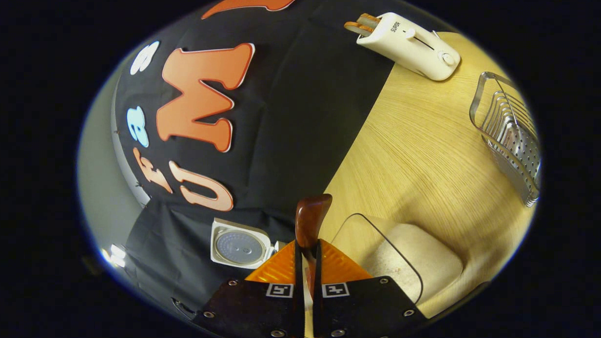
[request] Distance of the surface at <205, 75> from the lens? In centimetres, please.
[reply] Depth: 30.2 cm.
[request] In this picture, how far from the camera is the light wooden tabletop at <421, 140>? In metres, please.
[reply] 0.214 m, roughly.
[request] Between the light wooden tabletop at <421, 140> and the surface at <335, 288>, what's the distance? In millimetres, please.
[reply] Best guess: 284 mm.
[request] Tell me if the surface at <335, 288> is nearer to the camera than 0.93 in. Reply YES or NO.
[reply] NO
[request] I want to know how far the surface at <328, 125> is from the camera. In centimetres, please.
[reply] Maybe 43.2 cm.
